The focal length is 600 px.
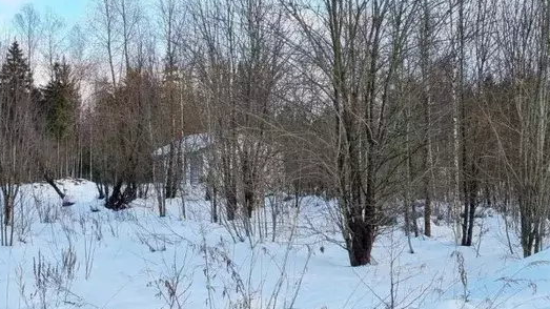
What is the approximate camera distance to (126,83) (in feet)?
63.0

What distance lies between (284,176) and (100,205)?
1069 cm

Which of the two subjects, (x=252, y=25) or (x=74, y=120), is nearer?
(x=252, y=25)

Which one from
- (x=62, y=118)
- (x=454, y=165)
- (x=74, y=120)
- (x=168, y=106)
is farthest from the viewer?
(x=62, y=118)

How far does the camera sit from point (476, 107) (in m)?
11.0

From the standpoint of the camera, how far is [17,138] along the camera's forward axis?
10.0 m

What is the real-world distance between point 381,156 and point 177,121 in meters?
10.6

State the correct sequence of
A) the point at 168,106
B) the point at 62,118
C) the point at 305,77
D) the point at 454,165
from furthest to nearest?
1. the point at 62,118
2. the point at 168,106
3. the point at 454,165
4. the point at 305,77

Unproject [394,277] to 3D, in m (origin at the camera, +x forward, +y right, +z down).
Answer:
(6.81, 1.31, 1.35)

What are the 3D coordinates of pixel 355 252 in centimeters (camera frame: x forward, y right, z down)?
(777, 101, 124)

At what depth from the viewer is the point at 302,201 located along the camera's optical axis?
545 inches

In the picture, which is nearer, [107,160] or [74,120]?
[107,160]

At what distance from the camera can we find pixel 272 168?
33.8 feet

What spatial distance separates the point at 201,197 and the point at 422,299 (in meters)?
16.9

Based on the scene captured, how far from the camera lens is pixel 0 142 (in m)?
9.87

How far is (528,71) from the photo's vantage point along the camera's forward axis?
8810 millimetres

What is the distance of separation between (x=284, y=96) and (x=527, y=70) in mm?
3496

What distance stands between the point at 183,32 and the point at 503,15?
31.8 feet

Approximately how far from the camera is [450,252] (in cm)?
970

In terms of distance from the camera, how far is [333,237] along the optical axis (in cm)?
953

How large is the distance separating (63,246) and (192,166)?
8.06 meters

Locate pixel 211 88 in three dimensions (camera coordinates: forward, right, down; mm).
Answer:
(13292, -1412, -1469)
